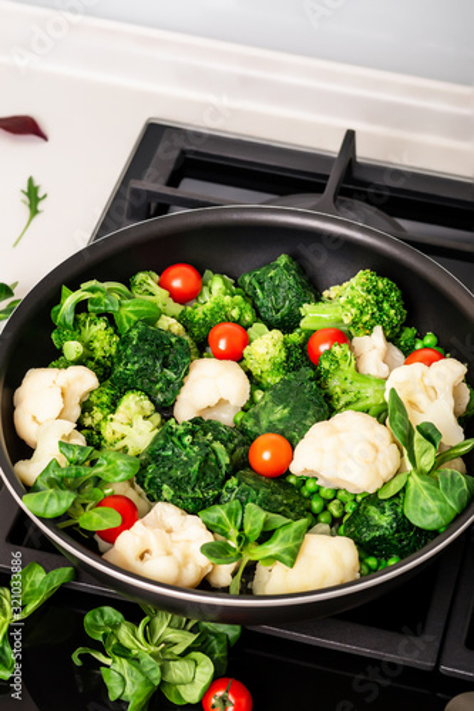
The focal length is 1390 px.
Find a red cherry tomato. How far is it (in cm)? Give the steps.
Location: (124, 514)
Edges: (110, 542), (124, 496)
Apparent span = √((124 - 110)² + (542 - 496)²) = 48 px
Real span ≈ 1.7 cm
Distance from the camera = focal length × real span / apparent span = 1390 × 1.7 / 48 = 49.2 cm
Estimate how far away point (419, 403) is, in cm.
50.0
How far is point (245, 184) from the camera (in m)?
0.635
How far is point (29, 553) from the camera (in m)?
0.497
